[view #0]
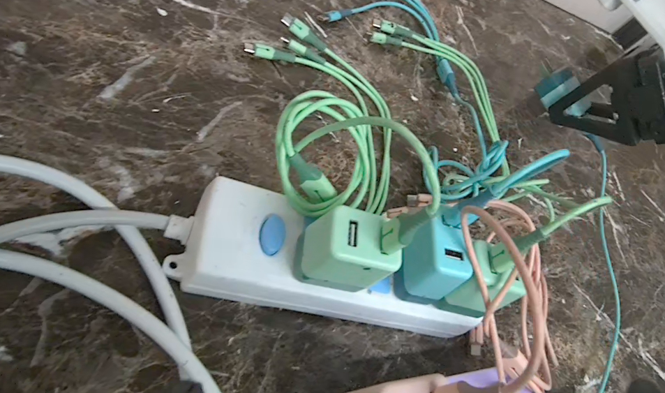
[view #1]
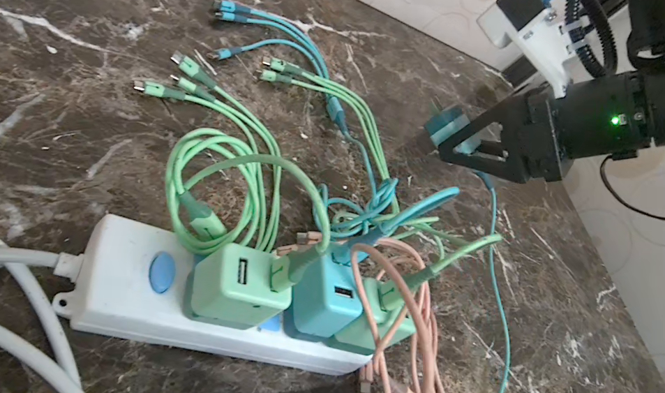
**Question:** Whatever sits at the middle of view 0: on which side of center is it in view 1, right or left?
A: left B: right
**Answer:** A

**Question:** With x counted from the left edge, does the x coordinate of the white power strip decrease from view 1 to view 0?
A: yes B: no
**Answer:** B

